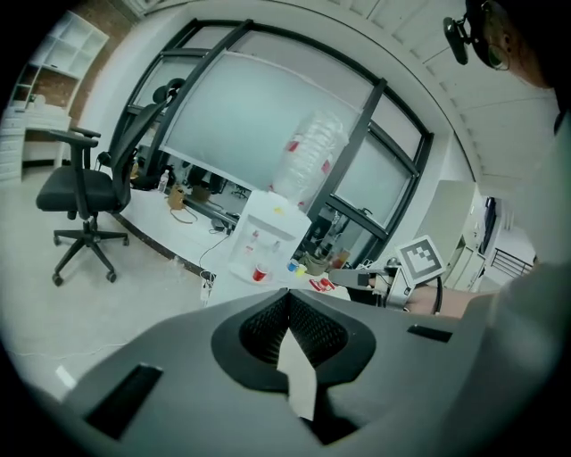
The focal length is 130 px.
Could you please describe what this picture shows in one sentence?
A fisheye view from a gripper shows a bright room with a white water dispenser topped by a clear bottle, a black office chair on the left, large dark-framed windows, and a person partly visible on the right.
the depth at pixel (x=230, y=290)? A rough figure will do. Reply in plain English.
The distance between the lens and pixel (x=230, y=290) is 698 mm.
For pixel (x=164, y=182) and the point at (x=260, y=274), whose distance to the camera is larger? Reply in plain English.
Of pixel (x=164, y=182) and the point at (x=260, y=274), the one sitting further away is pixel (x=164, y=182).
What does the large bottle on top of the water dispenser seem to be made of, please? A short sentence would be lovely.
It seems to be made of clear plastic.
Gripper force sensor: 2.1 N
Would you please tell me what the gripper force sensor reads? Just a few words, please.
2.1 N
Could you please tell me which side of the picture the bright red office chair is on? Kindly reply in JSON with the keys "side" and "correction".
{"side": "left", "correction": "The office chair is black, not bright red."}
